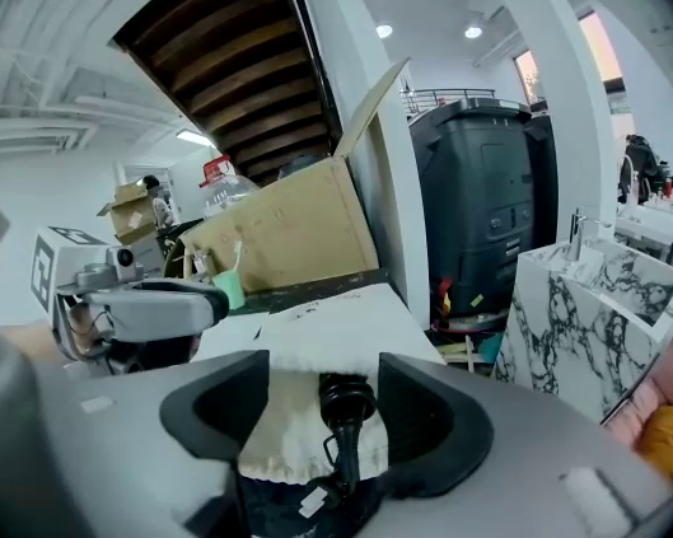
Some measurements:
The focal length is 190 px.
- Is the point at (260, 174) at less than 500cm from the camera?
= Yep
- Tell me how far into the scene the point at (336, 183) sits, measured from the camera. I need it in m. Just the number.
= 0.387
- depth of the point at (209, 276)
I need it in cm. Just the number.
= 47.8
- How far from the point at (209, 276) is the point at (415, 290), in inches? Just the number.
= 28.9
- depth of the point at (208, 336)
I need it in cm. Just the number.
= 38.0
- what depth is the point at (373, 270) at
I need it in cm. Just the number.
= 49.7
